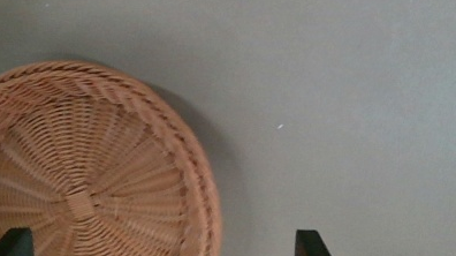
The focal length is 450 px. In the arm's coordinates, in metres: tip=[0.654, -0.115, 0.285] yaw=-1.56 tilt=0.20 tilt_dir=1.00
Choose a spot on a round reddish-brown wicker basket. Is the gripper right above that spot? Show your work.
Round reddish-brown wicker basket: pixel (77, 208)
Where the gripper would land: (235, 129)
Error right in the image ≈ -0.162 m
Error up in the image ≈ -0.081 m
Image right, in the arm's axes = (cos(yaw), sin(yaw)) = (cos(-1.56), sin(-1.56)) = (0.011, -1.000)
Image up, in the arm's axes = (-sin(yaw), cos(yaw)) = (1.000, 0.011)
Move = error right · image right + error up · image up = -0.162 · (0.011, -1.000) + (-0.081) · (1.000, 0.011) = (-0.083, 0.161) m
New position = tip + move = (0.654, -0.115) + (-0.083, 0.161) = (0.571, 0.046) m
Distance to move = √((-0.083)² + 0.161²) = 0.181 m
Lined up (within 0.02 m)? 0.181 ≥ 0.02, so no
